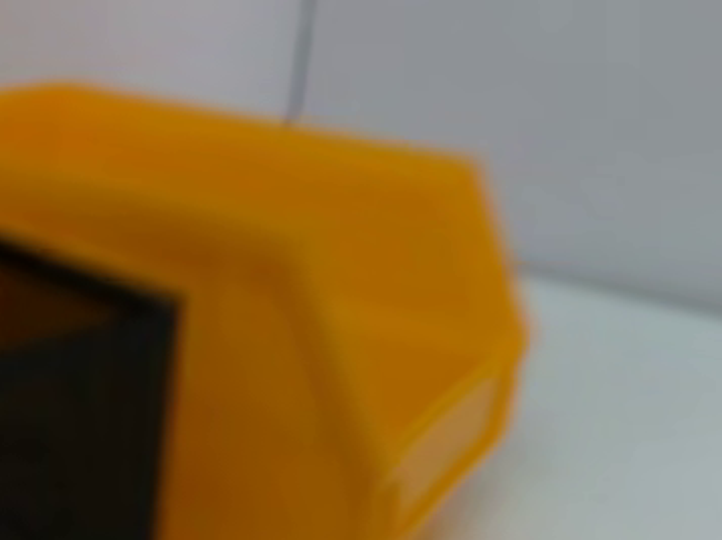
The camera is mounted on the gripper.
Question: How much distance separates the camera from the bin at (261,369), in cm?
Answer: 34.3 cm

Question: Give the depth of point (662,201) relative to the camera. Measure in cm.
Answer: 74.4 cm

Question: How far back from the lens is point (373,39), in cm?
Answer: 78.6 cm

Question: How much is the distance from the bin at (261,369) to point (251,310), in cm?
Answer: 1.7 cm

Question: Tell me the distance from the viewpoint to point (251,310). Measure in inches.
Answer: 13.4 in

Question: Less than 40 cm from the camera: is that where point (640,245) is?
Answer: nope

